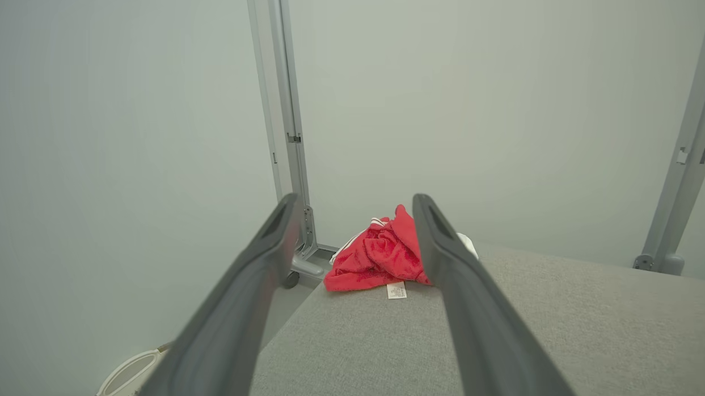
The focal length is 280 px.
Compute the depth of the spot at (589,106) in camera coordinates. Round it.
It's roughly 0.56 metres from the lens.
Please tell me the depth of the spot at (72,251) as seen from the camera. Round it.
0.39 metres, roughly.
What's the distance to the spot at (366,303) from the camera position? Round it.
The spot at (366,303) sits about 0.37 metres away.
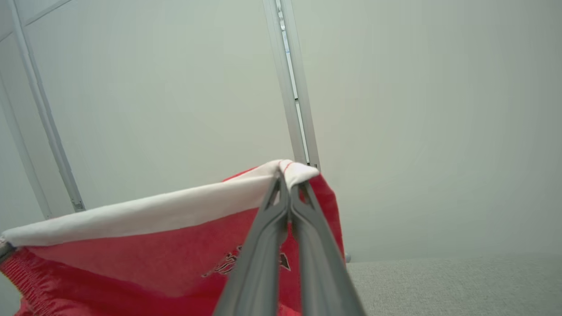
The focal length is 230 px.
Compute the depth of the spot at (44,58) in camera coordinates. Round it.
It's roughly 0.80 metres from the lens.
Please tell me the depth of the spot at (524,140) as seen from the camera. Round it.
0.52 metres, roughly.
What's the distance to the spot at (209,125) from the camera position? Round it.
The spot at (209,125) sits about 0.72 metres away.
